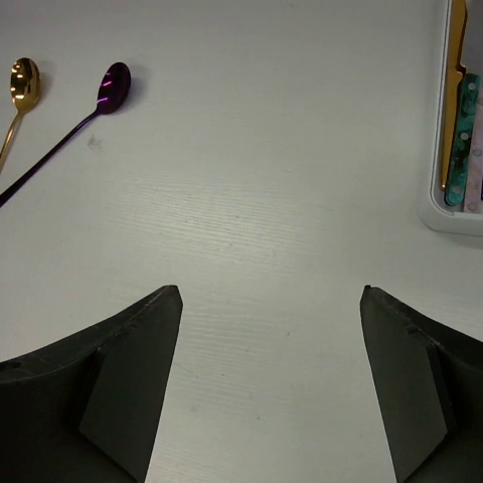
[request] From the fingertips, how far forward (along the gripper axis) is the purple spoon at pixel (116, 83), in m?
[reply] 0.282 metres.
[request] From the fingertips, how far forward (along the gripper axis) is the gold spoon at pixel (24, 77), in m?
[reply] 0.309 metres.
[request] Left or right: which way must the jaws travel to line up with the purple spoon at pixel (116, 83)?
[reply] Left.
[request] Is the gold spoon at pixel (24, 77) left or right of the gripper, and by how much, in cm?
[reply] 25.4 centimetres to the left.
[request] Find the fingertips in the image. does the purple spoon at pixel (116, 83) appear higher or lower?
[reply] Higher.
